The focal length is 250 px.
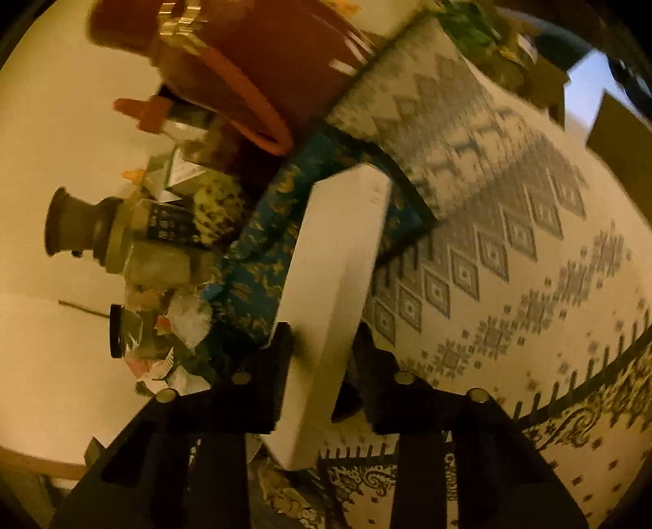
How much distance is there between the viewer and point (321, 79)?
12.7 centimetres

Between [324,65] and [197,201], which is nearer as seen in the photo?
[324,65]

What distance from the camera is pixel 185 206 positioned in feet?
0.99

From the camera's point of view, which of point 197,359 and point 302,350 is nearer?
point 302,350

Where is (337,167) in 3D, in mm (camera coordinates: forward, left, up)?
(156, -11, 67)

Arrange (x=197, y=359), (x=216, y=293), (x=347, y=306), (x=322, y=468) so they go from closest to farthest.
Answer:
1. (x=347, y=306)
2. (x=322, y=468)
3. (x=197, y=359)
4. (x=216, y=293)

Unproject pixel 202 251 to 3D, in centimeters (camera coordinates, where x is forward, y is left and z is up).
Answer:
(31.0, 15.8, 2.4)

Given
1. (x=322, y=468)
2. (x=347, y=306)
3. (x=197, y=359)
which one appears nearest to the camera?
(x=347, y=306)

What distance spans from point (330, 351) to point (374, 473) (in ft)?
0.35

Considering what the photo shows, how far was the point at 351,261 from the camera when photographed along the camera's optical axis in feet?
0.37

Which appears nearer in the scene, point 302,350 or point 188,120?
point 302,350

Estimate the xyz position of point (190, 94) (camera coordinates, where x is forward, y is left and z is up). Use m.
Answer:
(0.119, 0.086, 0.116)

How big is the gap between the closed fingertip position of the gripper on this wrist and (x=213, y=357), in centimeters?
15.7

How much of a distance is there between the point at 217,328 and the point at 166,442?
0.20m

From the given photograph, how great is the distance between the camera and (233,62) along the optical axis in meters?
0.10

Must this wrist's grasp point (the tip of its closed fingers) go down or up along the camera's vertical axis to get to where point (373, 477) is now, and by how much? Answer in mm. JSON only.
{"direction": "down", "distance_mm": 106}

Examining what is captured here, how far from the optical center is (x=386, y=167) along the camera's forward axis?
15.0 centimetres

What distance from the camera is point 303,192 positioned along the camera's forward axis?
0.17m

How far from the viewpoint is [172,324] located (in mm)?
256

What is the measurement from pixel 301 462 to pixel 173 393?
8.6 cm

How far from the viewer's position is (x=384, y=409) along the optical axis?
6.7cm

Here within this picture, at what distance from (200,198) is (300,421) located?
0.23m

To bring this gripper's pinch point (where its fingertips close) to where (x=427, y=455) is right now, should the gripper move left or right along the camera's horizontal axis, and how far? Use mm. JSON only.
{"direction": "right", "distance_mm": 28}

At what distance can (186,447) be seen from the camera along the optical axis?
54 mm

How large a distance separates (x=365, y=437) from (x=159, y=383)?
44.3 centimetres

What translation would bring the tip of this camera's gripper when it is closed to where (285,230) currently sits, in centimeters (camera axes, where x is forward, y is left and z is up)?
(6.7, 2.9, 6.8)
